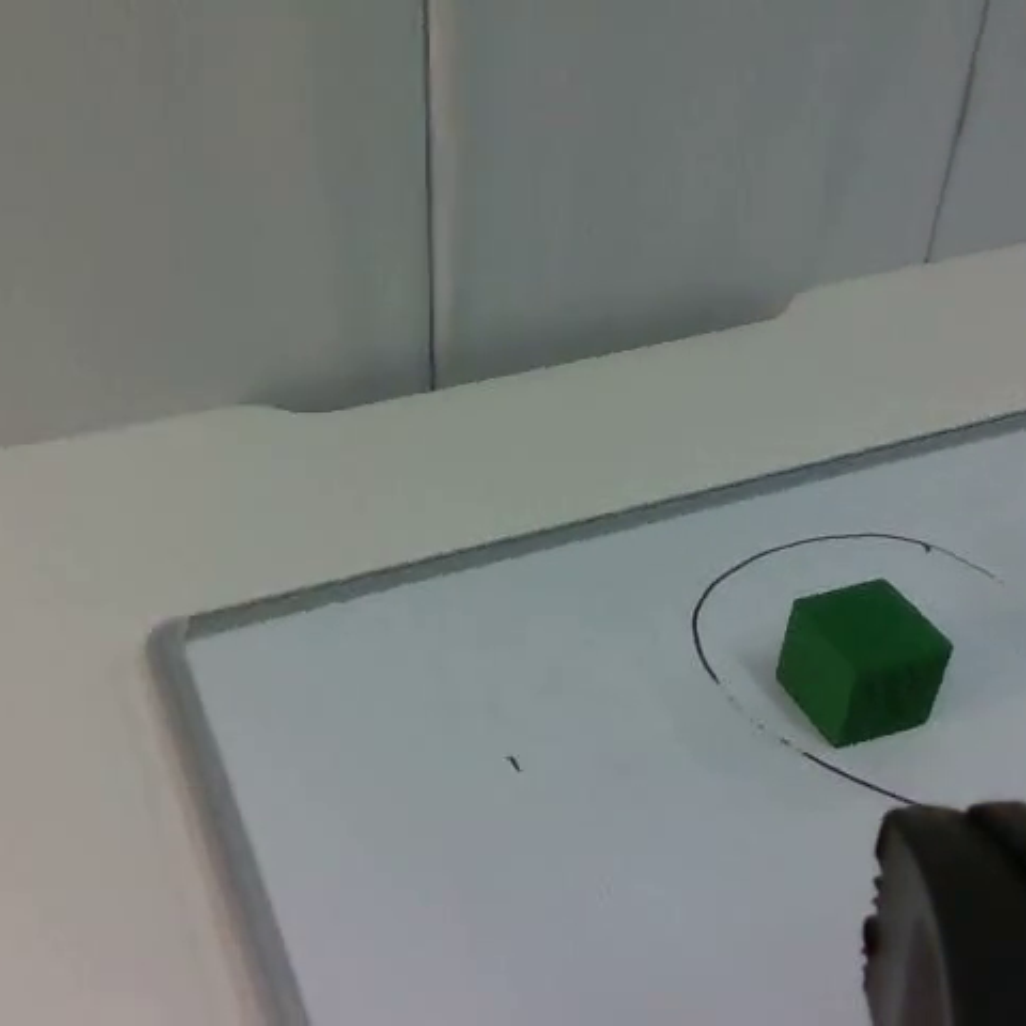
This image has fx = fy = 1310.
Q1. how far away is the white board from the camera in this shot
Report lengths in cm. Format: JSON
A1. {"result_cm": 55.7}

Q2. Report the point-to-point distance between the white board @ [496, 800] and the green cube @ [862, 657]. Report lengths in cm. Format: JSON
A2. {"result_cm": 16.7}

Q3. For a two-finger grasp, how wide is the green cube? Report lengths in cm. Format: JSON
A3. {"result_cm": 7.5}

Q4. Along the viewing direction, how far away is the green cube? Report lengths in cm. Format: JSON
A4. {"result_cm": 56.0}

